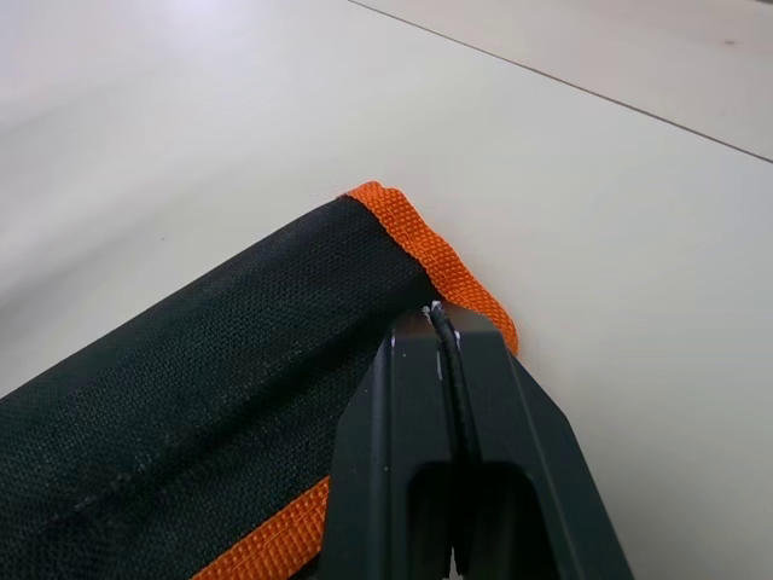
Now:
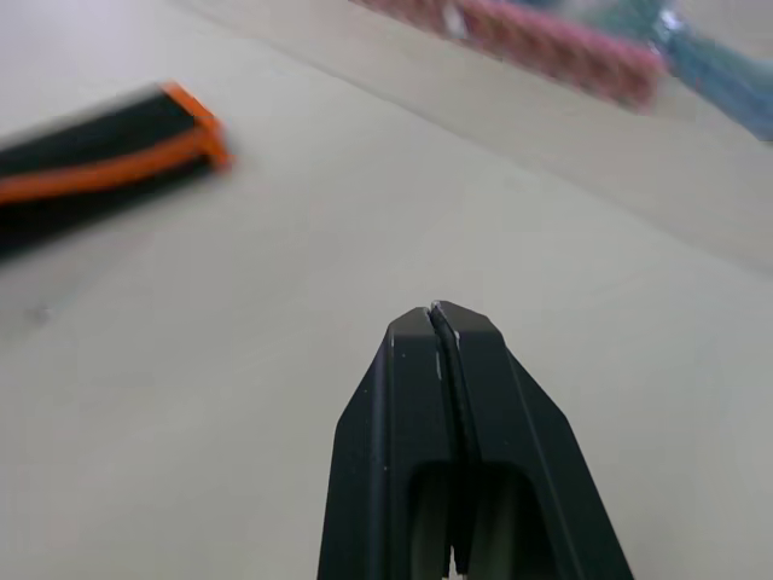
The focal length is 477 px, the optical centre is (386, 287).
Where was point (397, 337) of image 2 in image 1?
on the gripper
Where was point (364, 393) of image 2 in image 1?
on the gripper
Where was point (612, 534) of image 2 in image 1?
on the gripper
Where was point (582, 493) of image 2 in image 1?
on the gripper
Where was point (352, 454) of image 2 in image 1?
on the gripper
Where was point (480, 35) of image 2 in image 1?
out of view
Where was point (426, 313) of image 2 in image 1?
on the gripper
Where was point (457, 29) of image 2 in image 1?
out of view
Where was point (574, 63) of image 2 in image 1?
out of view
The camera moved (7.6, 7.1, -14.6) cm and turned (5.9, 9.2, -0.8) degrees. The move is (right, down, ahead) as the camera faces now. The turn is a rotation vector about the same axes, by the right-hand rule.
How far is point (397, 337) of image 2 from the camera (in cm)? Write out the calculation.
Same point in image 1: it moves with the camera, so can't triangulate
Depth by eye ~ 7.5 cm
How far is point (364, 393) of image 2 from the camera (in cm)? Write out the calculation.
Same point in image 1: it moves with the camera, so can't triangulate
Depth by eye ~ 7.0 cm
